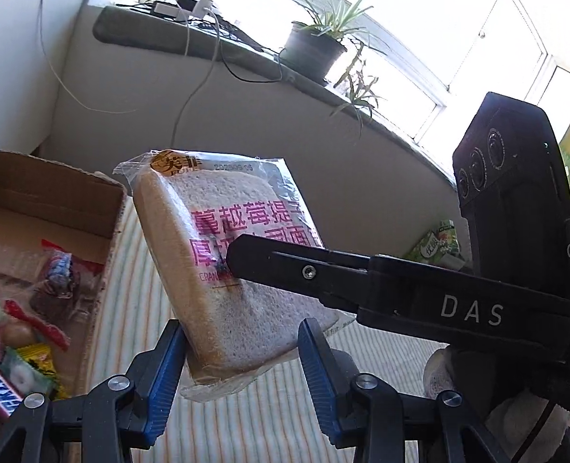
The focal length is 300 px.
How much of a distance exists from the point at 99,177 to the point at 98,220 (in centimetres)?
4.2

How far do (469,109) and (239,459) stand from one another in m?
2.09

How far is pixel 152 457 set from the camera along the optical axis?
12.9 centimetres

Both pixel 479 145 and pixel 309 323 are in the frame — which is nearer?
pixel 309 323

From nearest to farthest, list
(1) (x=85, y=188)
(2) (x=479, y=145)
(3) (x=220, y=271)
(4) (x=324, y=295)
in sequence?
(4) (x=324, y=295) < (3) (x=220, y=271) < (2) (x=479, y=145) < (1) (x=85, y=188)

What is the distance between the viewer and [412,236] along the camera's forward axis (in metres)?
0.99

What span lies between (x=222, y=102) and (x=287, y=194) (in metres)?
0.49

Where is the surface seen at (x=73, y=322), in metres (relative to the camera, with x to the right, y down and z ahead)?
(-0.147, 0.063, 0.163)

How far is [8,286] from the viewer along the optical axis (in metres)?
0.15

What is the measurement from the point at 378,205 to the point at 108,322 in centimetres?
80.0

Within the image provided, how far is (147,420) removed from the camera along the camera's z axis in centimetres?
5.8

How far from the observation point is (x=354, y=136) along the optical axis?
27.27 inches

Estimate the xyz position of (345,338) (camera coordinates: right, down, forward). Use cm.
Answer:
(7.0, 11.8, 31.3)

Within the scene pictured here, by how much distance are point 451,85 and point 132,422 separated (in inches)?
79.03

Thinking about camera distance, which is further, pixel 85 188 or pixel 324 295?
pixel 85 188

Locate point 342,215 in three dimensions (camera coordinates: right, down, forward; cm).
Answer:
(16.5, -4.6, 84.5)

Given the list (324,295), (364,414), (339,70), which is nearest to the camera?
(364,414)

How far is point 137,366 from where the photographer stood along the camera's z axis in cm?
7.4

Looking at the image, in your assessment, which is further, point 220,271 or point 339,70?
point 339,70

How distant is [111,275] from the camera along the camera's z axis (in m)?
0.22

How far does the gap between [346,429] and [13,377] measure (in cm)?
17.4

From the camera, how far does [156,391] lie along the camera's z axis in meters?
0.07

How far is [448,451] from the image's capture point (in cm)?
4.7
